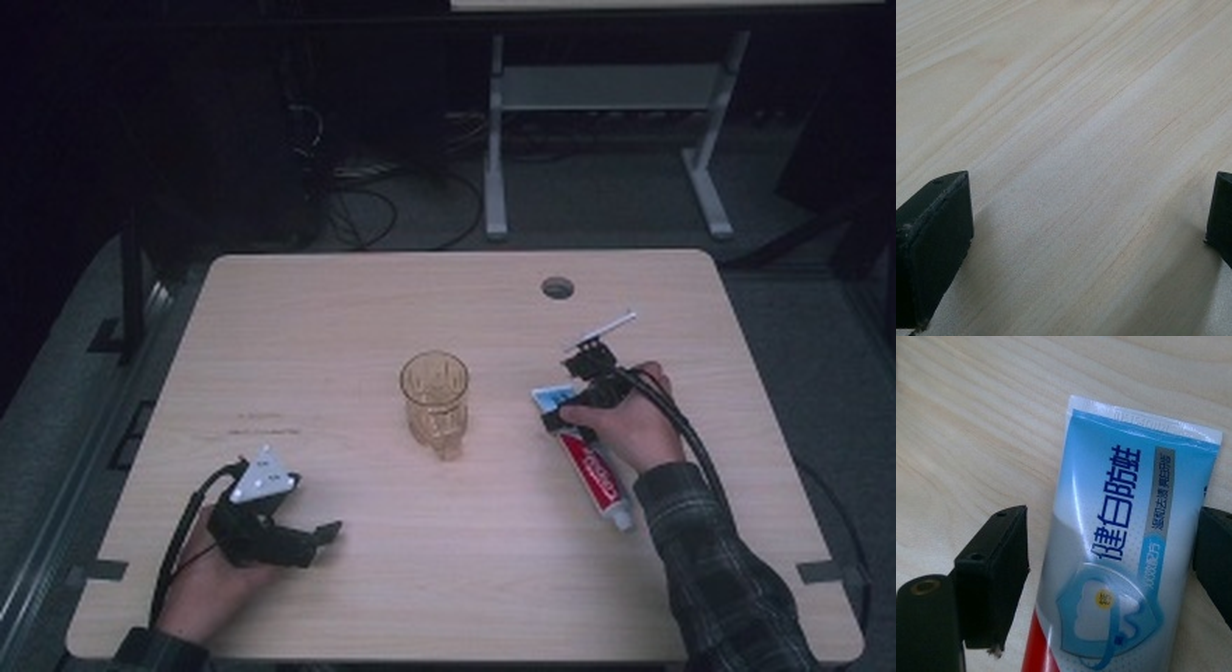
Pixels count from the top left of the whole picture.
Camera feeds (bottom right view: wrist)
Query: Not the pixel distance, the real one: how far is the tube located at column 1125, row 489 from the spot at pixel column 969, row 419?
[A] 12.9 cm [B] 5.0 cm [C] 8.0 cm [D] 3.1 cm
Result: [C] 8.0 cm
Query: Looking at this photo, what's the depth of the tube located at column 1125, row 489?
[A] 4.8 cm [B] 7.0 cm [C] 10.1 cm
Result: [C] 10.1 cm
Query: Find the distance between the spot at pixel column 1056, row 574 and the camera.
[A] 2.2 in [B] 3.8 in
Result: [B] 3.8 in
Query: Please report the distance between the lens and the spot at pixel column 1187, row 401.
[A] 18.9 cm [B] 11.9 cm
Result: [B] 11.9 cm
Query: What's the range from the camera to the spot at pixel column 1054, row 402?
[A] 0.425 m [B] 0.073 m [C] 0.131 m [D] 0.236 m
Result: [C] 0.131 m
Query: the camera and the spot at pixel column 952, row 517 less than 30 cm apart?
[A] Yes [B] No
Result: [A] Yes
